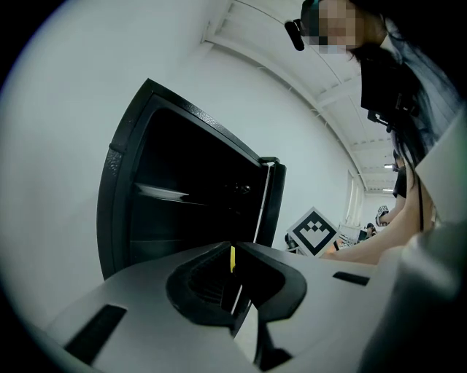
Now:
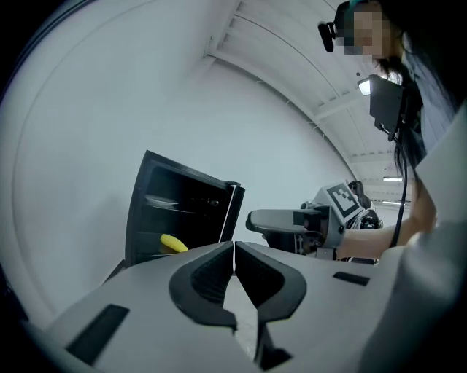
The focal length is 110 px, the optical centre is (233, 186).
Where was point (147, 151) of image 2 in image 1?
[147, 80]
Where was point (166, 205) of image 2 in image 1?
[172, 197]
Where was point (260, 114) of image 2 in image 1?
[264, 99]
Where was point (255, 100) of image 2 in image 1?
[258, 86]
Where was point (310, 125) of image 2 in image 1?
[313, 113]
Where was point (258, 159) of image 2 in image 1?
[267, 147]
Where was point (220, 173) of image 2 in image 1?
hidden
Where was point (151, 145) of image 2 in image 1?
hidden
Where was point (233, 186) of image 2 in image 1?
[269, 164]
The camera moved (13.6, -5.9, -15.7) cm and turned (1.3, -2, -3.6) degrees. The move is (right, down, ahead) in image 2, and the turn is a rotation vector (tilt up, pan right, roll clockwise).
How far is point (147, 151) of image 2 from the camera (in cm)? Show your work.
Same point in image 1: (147, 80)
Lens distortion: too large to triangulate
Depth ≈ 25.9 cm
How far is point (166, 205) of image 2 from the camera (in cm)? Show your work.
Same point in image 1: (172, 197)
Lens distortion: too large to triangulate
Depth ≈ 45.2 cm
